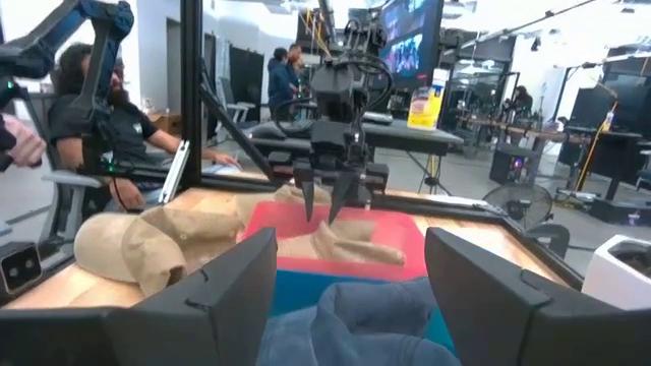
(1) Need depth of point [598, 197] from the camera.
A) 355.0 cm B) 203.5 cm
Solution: A
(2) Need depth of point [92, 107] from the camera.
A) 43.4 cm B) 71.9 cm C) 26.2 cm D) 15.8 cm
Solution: B
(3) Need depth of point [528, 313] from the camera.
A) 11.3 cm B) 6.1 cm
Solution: B
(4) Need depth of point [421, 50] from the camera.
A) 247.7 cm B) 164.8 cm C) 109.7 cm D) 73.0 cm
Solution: C
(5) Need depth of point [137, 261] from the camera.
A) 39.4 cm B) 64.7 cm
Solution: A
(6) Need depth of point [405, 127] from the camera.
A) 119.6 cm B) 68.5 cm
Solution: A
